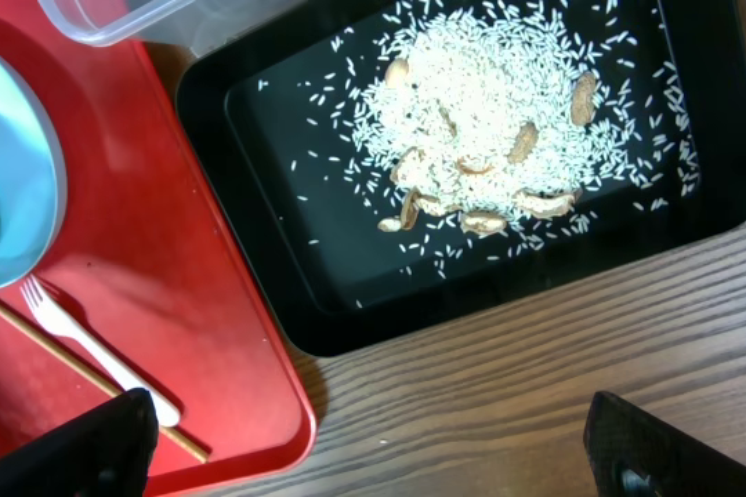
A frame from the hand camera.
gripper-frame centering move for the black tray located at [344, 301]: 19 millimetres to the left, then 90 millimetres down
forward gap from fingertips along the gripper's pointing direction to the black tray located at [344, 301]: 192 millimetres
